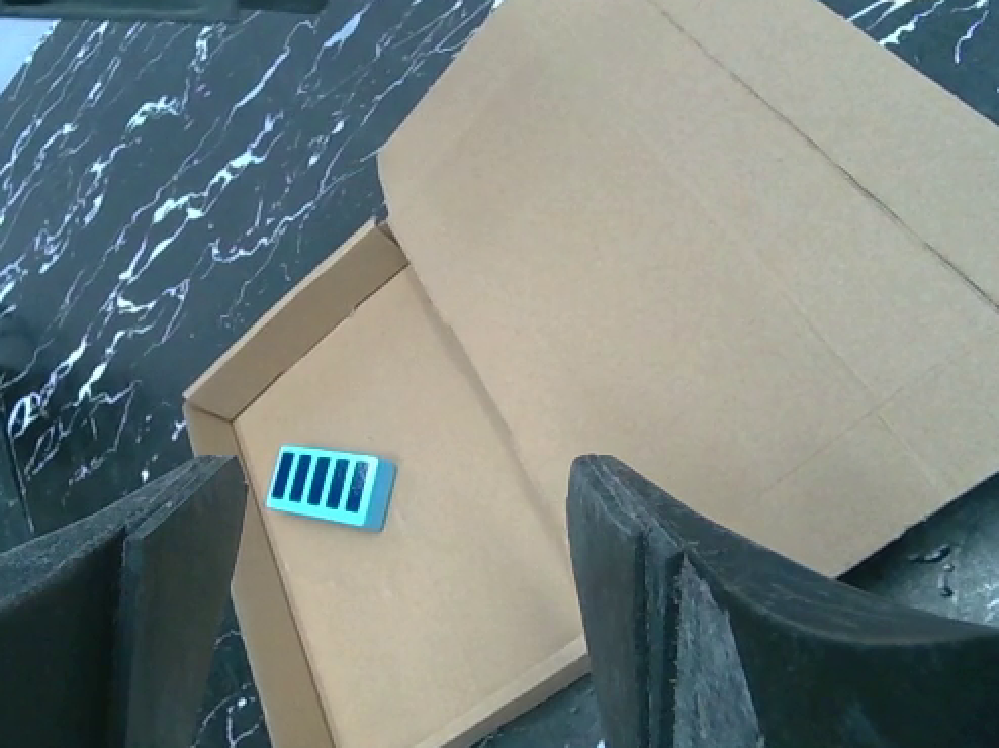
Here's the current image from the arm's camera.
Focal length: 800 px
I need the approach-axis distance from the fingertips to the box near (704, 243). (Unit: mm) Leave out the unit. 101
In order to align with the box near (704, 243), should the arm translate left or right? right
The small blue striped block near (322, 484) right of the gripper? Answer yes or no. no
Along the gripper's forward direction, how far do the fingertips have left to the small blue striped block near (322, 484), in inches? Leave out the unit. 4.1
